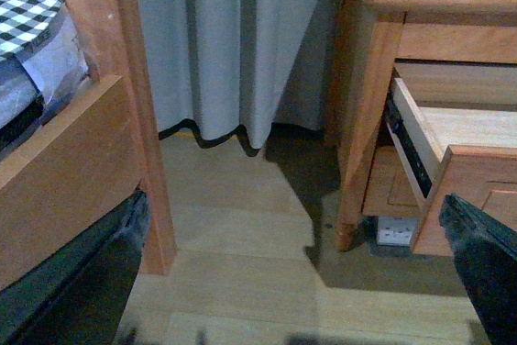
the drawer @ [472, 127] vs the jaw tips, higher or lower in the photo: Higher.
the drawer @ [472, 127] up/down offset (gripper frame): Down by 154mm.
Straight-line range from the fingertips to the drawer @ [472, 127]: 435mm.
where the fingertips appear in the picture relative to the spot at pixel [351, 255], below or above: Above.
